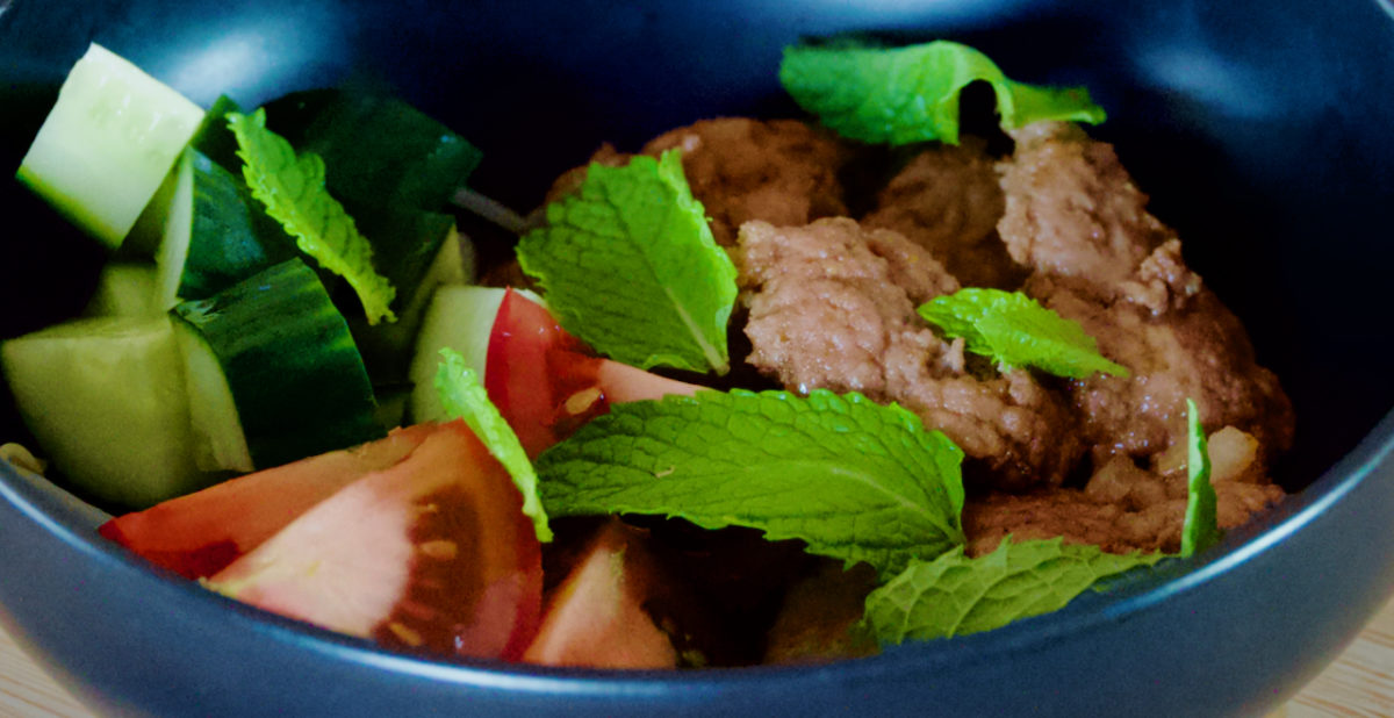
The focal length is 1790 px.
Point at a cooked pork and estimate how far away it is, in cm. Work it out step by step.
Location: (892, 349)
Edge pixels: (741, 239), (1071, 466)
Span in the image = √((1071 − 741)² + (466 − 239)²) = 401 px
Actual span ≈ 4.9 cm
Depth = focal length × actual span ÷ span in the image = 1790 × 4.9 ÷ 401 = 21.9 cm
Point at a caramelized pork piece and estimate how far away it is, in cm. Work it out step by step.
Location: (1129, 301)
Edge pixels: (1018, 131), (1266, 458)
Span in the image = √((1266 − 1018)² + (458 − 131)²) = 410 px
Actual span ≈ 5.4 cm
Depth = focal length × actual span ÷ span in the image = 1790 × 5.4 ÷ 410 = 23.6 cm
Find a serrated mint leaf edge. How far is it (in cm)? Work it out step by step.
Location: (817, 544)
Edge pixels: (541, 460), (960, 494)
Span in the image = √((960 − 541)² + (494 − 460)²) = 420 px
Actual span ≈ 4.8 cm
Depth = focal length × actual span ÷ span in the image = 1790 × 4.8 ÷ 420 = 20.5 cm
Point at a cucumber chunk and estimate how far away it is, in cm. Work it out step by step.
Location: (286, 365)
Edge pixels: (238, 281), (336, 446)
Span in the image = √((336 − 238)² + (446 − 281)²) = 192 px
Actual span ≈ 2.2 cm
Depth = focal length × actual span ÷ span in the image = 1790 × 2.2 ÷ 192 = 20.5 cm
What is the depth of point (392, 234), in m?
0.24
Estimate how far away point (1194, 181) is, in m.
0.26
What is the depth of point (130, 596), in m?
0.17
